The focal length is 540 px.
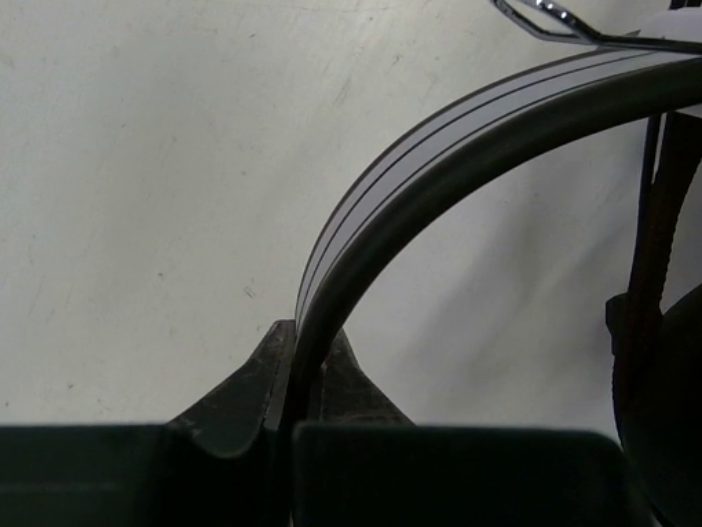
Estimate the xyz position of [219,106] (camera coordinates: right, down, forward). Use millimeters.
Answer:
(-57, -68, 234)

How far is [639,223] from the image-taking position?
223 mm

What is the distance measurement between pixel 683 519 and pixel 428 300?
0.413ft

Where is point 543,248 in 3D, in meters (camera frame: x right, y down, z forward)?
(0.083, -0.006, 0.236)

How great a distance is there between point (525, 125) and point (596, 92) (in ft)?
0.04

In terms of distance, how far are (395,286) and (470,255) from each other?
3.6 cm

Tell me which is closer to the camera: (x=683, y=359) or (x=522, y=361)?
(x=683, y=359)

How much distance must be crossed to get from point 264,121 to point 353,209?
13.2cm

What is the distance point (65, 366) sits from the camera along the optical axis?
11.44 inches

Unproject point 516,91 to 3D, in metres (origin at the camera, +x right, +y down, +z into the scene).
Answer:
(0.033, -0.034, 0.110)

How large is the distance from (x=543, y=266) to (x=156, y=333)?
0.19 metres

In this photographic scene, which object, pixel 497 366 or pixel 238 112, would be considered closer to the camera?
pixel 238 112

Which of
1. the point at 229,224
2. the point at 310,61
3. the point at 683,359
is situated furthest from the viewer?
the point at 229,224

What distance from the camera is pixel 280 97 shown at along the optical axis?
0.753ft

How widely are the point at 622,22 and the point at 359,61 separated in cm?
9.9

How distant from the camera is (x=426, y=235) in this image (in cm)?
24.1

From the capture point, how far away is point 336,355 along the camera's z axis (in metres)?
0.12

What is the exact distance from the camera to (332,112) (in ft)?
0.75

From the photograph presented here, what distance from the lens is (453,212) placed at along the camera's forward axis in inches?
9.30

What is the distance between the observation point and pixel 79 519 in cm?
3.1

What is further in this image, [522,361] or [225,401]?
[522,361]

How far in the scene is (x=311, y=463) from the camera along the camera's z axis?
0.04 m

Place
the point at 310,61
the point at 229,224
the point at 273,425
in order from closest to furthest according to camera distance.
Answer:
1. the point at 273,425
2. the point at 310,61
3. the point at 229,224
